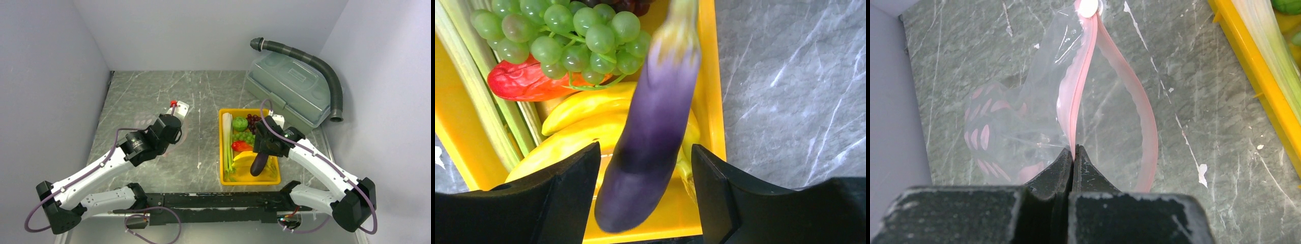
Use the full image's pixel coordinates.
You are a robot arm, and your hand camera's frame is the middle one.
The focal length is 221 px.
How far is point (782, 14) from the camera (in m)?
0.21
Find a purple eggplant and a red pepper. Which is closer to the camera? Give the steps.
Purple eggplant: at (653, 127), depth ≈ 12.6 cm
Red pepper: at (521, 81), depth ≈ 17.9 cm
Compare the depths: 12.6 < 17.9
Closer: purple eggplant
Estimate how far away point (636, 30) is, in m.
0.14
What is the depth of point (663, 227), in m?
0.23
